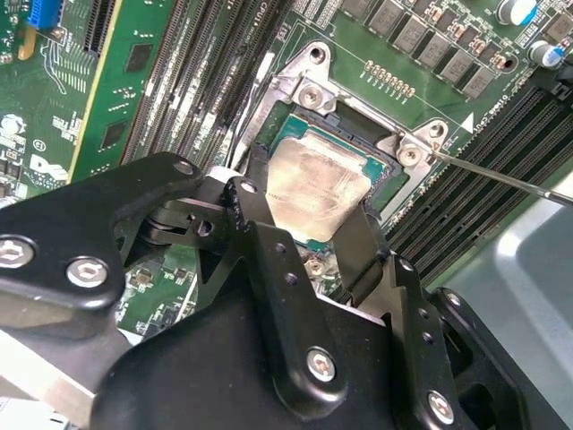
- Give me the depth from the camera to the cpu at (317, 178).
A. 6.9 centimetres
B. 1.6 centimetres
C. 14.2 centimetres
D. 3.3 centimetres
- C. 14.2 centimetres
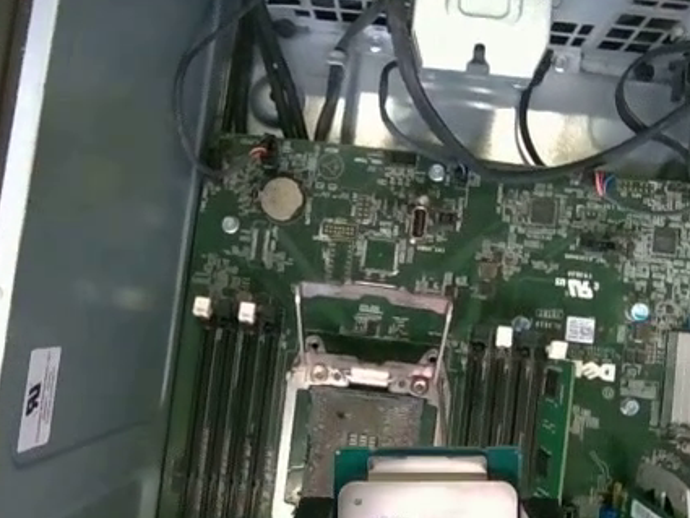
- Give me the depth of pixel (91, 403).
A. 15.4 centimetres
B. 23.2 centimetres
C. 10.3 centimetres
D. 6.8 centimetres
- B. 23.2 centimetres
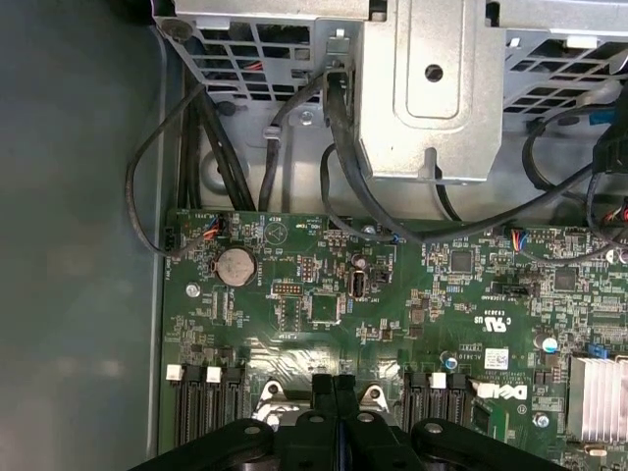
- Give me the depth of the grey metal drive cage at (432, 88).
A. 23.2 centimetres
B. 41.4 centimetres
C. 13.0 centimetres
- C. 13.0 centimetres
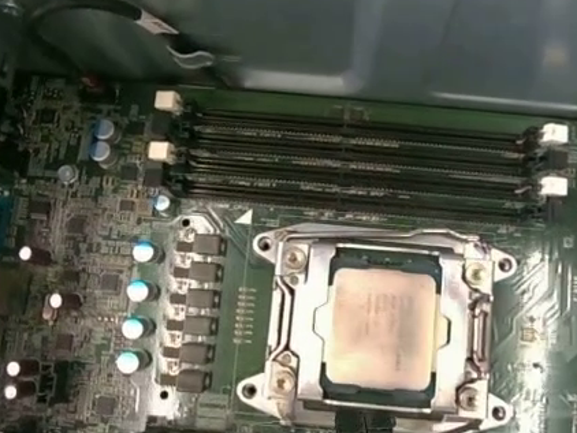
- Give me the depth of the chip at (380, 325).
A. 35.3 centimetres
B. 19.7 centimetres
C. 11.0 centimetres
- B. 19.7 centimetres
